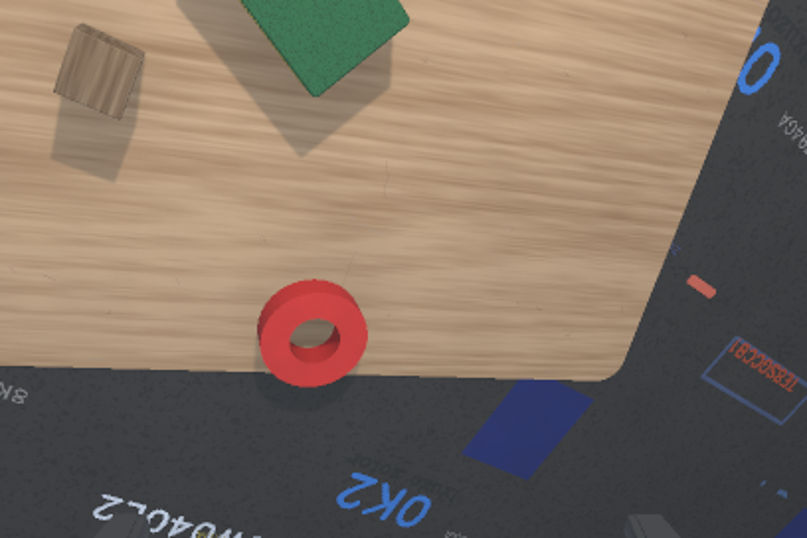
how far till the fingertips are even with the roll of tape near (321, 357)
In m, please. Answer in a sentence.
The gripper's remaining advance to be level with the roll of tape near (321, 357) is 0.260 metres.
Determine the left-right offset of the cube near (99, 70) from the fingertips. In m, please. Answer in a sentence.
With respect to the gripper tips, the lateral displacement of the cube near (99, 70) is 0.130 metres to the left.
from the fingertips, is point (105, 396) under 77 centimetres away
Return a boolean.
true
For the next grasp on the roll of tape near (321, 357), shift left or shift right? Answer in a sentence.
Relative to the end effector, the roll of tape near (321, 357) falls on the left.
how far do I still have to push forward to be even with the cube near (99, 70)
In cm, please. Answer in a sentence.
The fingertips would come level with the cube near (99, 70) after a forward move of 22.1 centimetres.
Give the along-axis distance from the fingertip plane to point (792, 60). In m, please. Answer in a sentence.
Moving straight along its axis, the tool tip reaches the level of point (792, 60) after 0.360 metres.
